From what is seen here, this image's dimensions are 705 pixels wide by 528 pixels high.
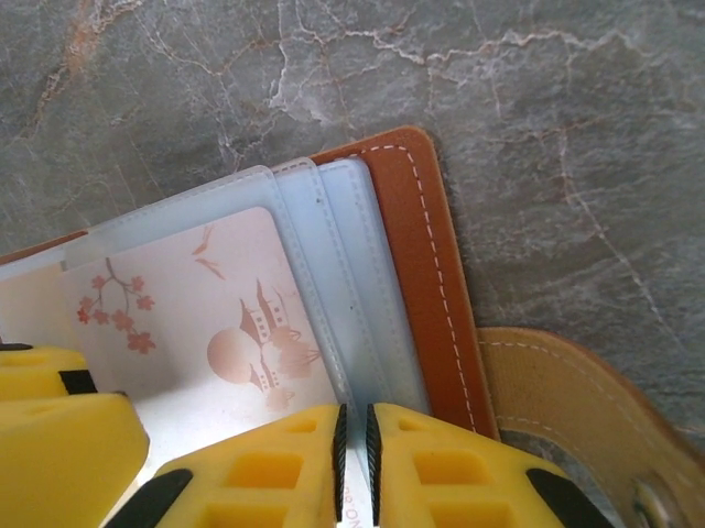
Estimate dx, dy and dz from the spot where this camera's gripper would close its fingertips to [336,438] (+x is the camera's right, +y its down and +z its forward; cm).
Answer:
(-0.4, -0.2, -1.5)

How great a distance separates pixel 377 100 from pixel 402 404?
61mm

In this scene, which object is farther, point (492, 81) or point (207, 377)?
point (207, 377)

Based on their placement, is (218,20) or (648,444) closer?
(648,444)

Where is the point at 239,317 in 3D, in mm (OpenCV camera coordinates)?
(-25, 12, 91)

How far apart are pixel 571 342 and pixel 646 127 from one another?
0.126 feet

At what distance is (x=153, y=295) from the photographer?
0.093m

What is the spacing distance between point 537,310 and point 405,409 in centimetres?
3.1

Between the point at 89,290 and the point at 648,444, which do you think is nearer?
the point at 648,444

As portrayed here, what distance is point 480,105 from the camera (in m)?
0.076

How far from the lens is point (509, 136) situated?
0.076 meters

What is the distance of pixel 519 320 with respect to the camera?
0.082m

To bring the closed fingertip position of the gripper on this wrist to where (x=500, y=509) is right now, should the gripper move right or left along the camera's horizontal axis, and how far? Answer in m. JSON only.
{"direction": "right", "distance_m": 0.019}

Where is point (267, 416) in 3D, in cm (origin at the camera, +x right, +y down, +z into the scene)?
(-2.0, 3.4, 9.4)

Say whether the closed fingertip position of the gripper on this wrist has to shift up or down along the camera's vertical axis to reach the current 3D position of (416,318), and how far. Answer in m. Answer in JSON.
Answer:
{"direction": "up", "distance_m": 0.024}

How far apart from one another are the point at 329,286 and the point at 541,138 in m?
0.047

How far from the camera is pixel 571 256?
0.249 ft

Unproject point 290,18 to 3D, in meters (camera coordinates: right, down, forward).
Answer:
(-0.014, -0.049, 0.087)

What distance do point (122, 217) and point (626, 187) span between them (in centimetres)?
10.0

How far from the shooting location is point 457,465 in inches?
2.79

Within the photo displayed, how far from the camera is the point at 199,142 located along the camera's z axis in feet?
0.338

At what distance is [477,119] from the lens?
7.7 centimetres

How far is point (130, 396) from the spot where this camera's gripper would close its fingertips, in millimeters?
54

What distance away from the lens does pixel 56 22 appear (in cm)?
11.3
